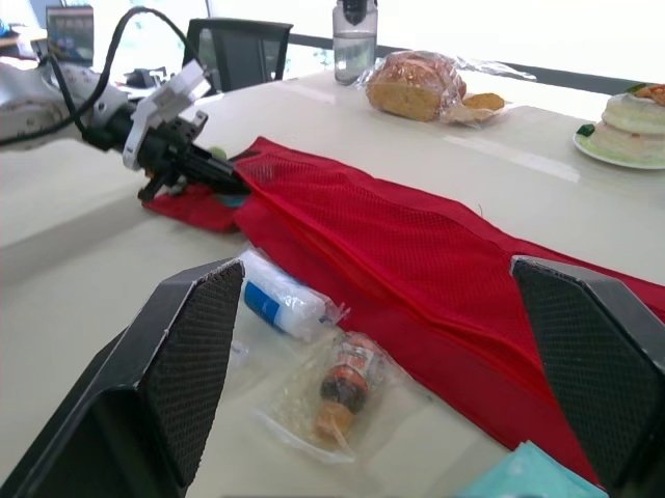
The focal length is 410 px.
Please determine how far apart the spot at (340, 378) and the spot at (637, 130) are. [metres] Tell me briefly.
About 0.478 meters, straight-line.
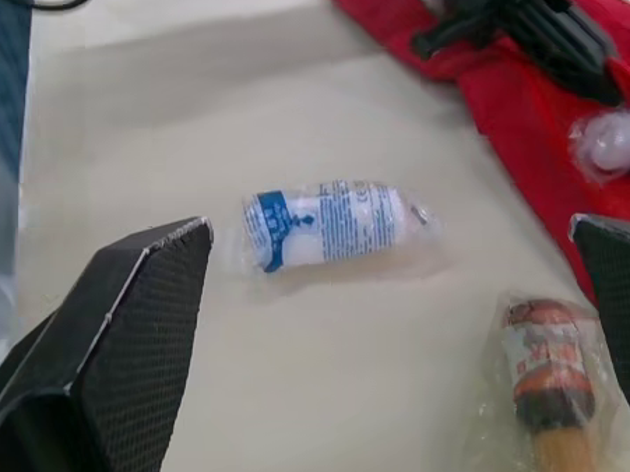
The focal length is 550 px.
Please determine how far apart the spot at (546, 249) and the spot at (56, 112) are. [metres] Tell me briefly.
About 0.253 meters, straight-line.
